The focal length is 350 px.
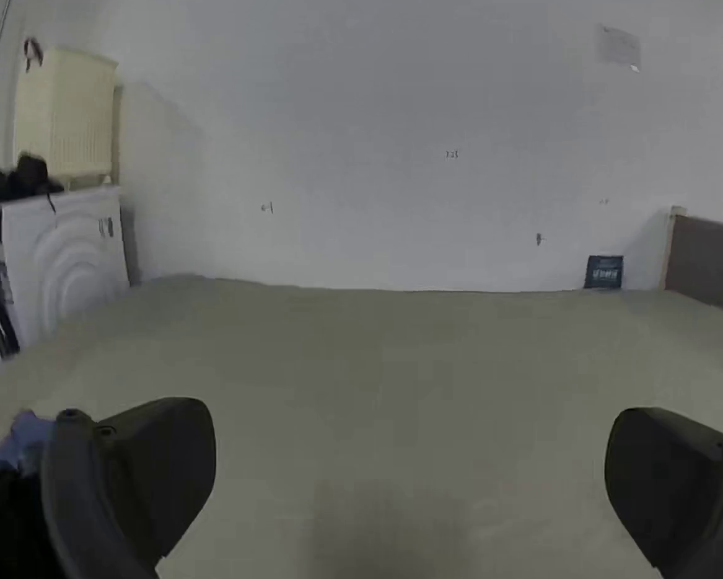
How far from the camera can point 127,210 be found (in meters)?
1.260

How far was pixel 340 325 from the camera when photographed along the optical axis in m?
0.918

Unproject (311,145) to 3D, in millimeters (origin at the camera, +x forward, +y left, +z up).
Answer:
(1114, 180, 477)

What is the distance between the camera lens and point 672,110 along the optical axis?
901mm

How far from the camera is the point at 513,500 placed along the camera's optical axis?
0.369 metres

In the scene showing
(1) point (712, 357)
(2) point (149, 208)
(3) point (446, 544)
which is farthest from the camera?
(2) point (149, 208)

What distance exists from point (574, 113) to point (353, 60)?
2.649 ft

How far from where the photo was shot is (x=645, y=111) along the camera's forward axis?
3.038 feet

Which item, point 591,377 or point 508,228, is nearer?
point 591,377

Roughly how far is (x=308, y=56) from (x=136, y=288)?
1.006m

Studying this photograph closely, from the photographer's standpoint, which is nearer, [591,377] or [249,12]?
[591,377]

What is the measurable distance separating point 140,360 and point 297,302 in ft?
1.665

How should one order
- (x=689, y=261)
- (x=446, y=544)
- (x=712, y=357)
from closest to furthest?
(x=446, y=544) → (x=712, y=357) → (x=689, y=261)

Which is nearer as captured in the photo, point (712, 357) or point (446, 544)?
point (446, 544)

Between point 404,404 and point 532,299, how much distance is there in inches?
27.38

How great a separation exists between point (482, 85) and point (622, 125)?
0.582m

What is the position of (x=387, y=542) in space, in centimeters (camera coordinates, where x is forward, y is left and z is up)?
(33.6, -1.8, -28.8)

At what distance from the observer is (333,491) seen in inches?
16.21

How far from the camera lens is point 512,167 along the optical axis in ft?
3.509

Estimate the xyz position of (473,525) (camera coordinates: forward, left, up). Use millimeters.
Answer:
(345, -118, -284)

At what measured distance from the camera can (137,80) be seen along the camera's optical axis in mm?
1081

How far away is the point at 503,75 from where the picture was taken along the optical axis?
0.967 meters

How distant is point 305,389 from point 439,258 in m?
0.734
